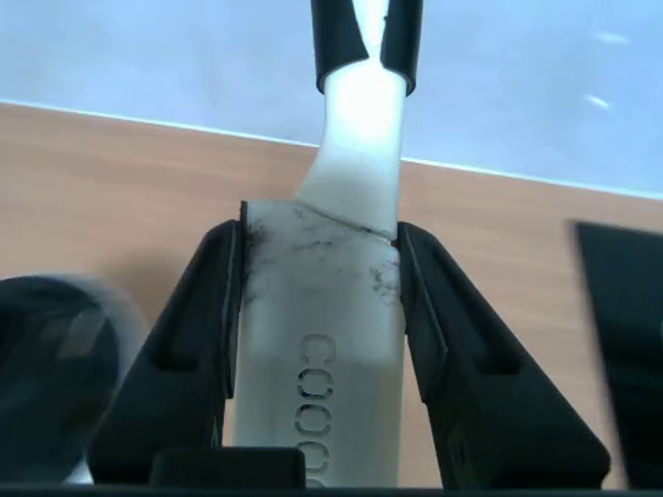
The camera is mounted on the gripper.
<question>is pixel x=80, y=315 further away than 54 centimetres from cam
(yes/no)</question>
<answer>no</answer>
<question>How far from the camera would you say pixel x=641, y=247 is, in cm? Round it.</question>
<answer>Roughly 56 centimetres from the viewpoint.</answer>
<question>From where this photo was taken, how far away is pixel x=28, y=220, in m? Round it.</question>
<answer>Depth: 0.55 metres.</answer>
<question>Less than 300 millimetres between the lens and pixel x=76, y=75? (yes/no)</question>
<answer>no</answer>
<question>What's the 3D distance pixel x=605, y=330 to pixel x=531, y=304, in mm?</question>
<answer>~72 millimetres</answer>
